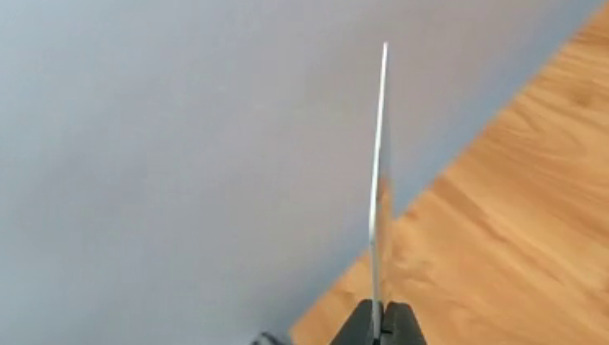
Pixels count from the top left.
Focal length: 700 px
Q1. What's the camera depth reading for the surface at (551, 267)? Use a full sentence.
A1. The surface at (551, 267) appears at a camera distance of 609 mm.

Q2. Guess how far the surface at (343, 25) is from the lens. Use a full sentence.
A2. By my estimate, the surface at (343, 25) is 792 mm from the camera.

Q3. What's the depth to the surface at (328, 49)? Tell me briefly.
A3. The surface at (328, 49) is at a depth of 795 mm.

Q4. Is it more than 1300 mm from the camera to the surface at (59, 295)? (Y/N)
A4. N

